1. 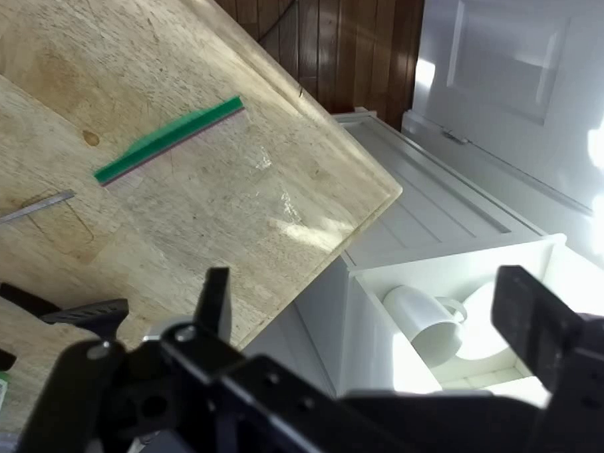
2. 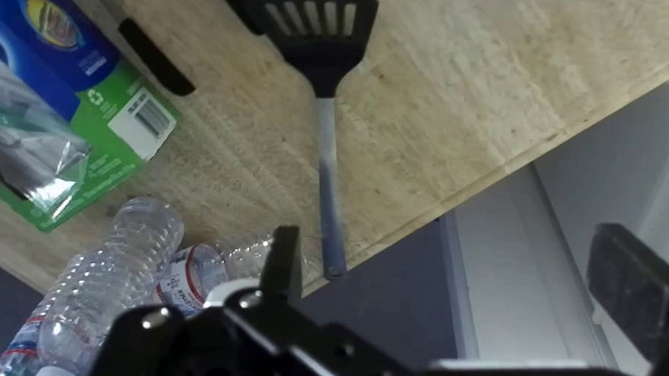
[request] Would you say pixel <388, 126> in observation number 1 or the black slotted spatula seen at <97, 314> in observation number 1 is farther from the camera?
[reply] Pixel <388, 126> in observation number 1.
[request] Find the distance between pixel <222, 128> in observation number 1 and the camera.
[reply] 19.7 in.
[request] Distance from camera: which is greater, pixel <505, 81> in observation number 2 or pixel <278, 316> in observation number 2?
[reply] Pixel <505, 81> in observation number 2.
